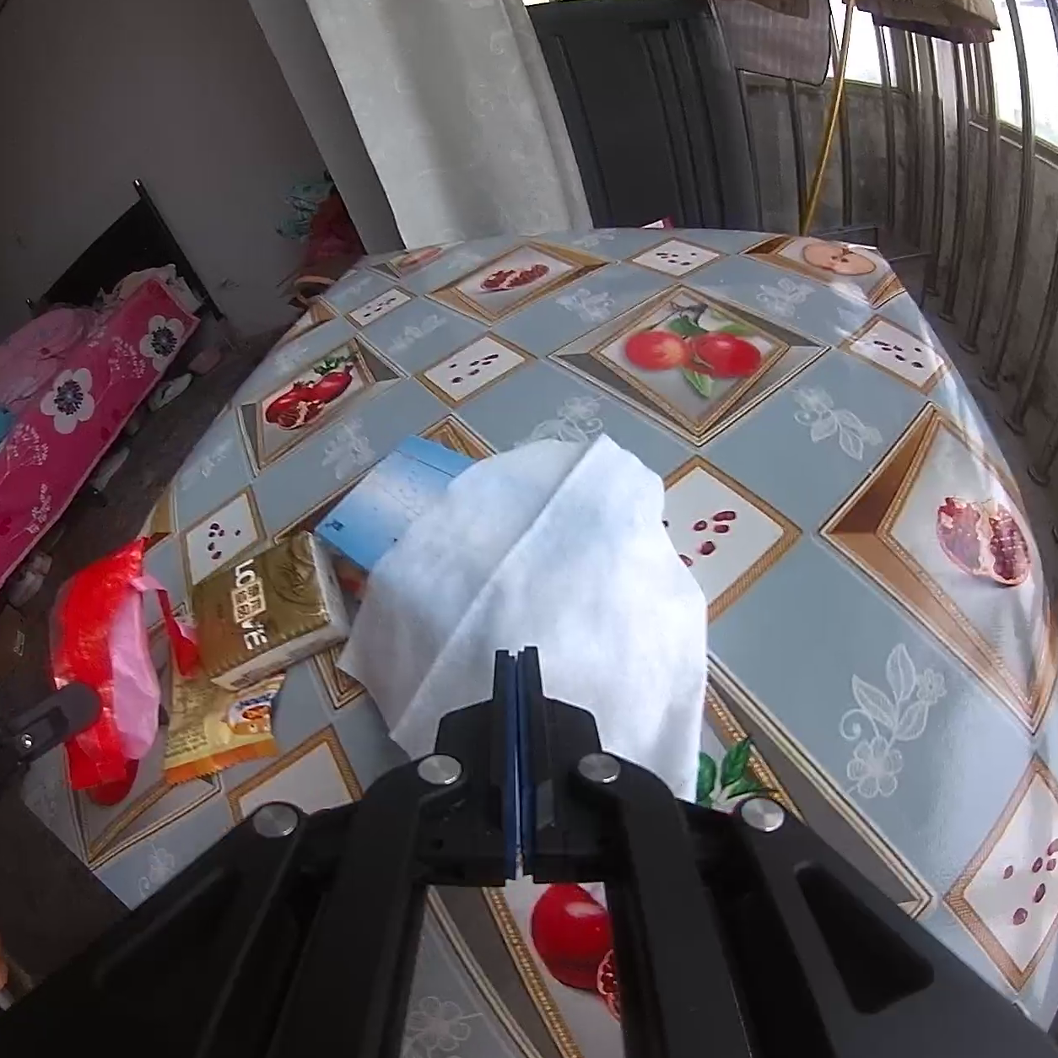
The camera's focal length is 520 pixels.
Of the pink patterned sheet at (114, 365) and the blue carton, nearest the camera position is the blue carton.
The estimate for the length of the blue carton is 7cm.
